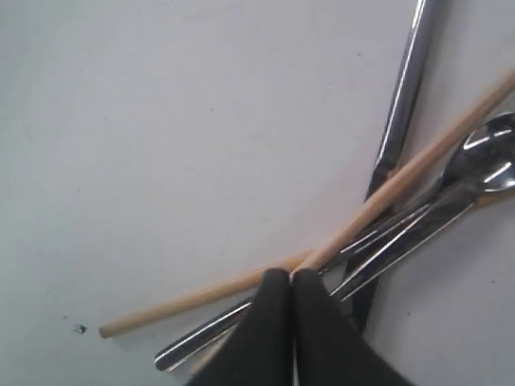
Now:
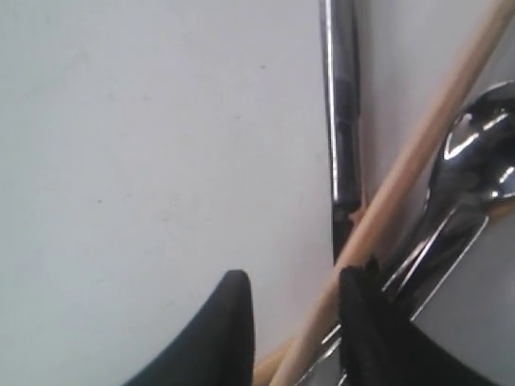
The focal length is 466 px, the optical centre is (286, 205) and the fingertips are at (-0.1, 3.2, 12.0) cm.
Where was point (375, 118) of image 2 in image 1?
[424, 109]
